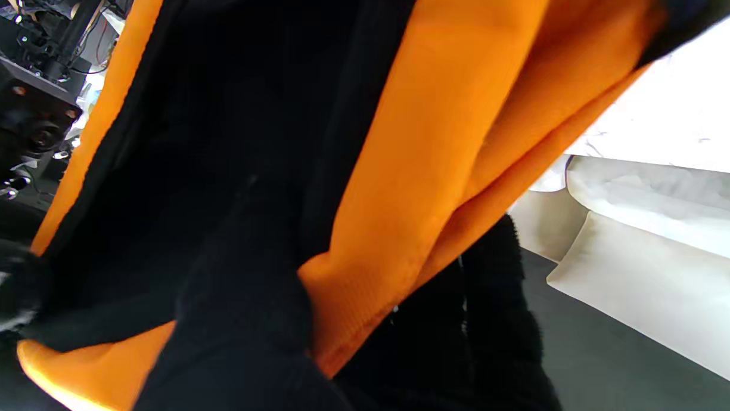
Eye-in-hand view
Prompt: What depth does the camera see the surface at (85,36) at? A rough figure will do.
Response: 0.93 metres.

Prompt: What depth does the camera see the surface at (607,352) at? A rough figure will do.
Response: 0.46 metres.

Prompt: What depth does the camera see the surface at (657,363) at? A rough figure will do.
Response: 0.43 metres.

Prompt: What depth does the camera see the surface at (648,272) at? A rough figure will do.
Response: 0.48 metres.

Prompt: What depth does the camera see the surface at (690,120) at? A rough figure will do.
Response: 0.27 metres.

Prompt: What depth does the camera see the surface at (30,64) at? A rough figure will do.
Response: 0.83 metres.

